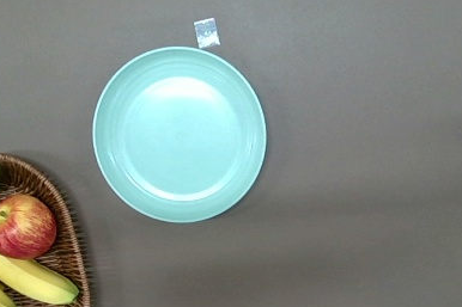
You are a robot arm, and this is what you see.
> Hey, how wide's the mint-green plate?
Around 19.7 centimeters.
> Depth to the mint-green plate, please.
Around 54.2 centimeters.
